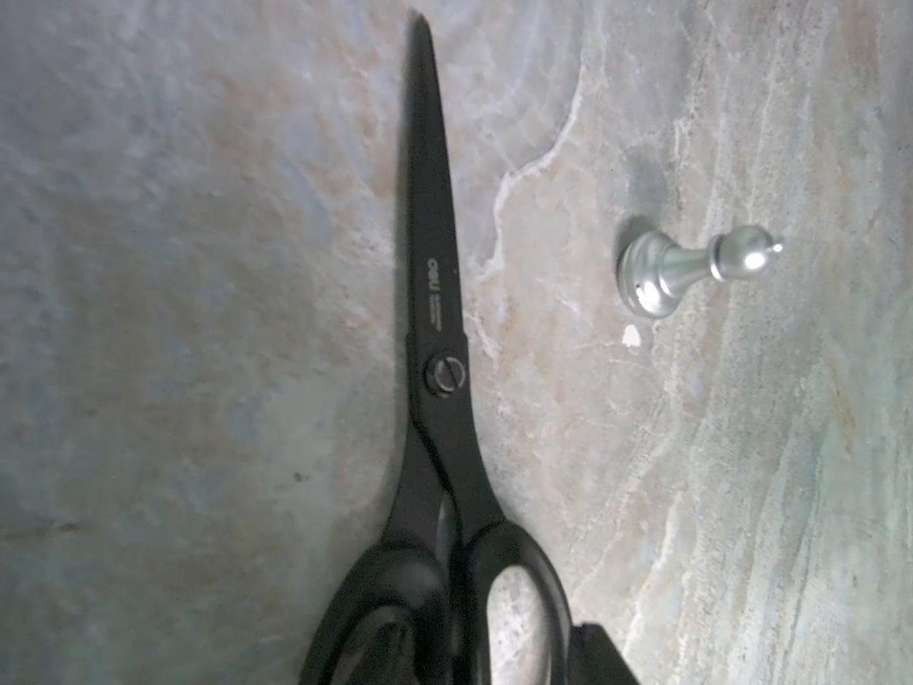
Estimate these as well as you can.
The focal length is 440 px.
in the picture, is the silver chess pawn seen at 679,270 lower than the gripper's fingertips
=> no
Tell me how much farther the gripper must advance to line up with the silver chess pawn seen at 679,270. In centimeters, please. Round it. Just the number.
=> 8
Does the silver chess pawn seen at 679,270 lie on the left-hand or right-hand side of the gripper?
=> right
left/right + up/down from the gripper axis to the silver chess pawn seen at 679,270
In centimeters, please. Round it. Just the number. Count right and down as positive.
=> [6, -6]
